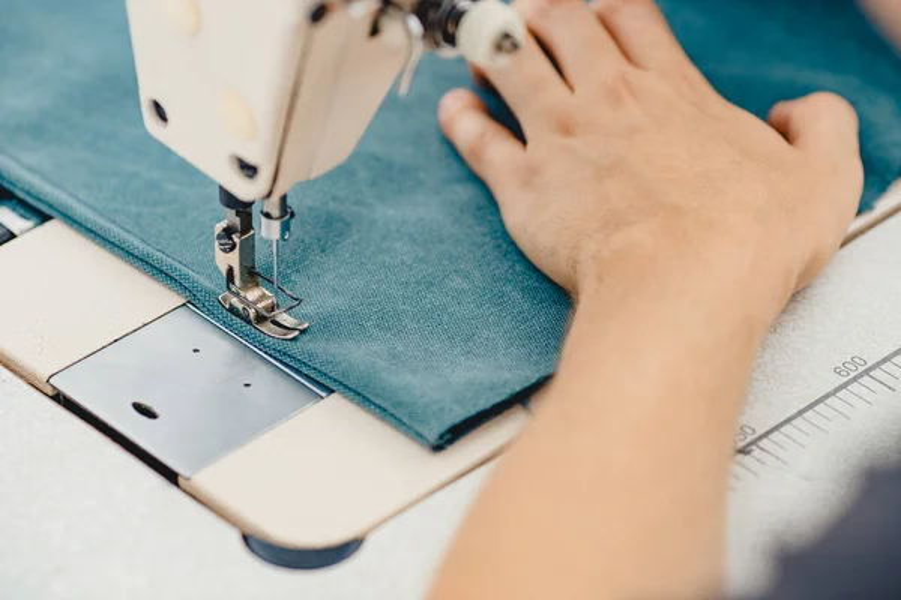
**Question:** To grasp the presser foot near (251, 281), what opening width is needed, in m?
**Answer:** Just about 0.013 meters.

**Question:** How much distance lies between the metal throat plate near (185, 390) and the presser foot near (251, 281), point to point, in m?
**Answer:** I'd say 0.036 meters.

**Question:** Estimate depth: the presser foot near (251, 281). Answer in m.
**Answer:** Around 0.449 meters.

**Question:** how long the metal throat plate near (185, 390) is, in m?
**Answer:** I'd say 0.068 meters.

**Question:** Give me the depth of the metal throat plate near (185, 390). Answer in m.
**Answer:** Close to 0.432 meters.

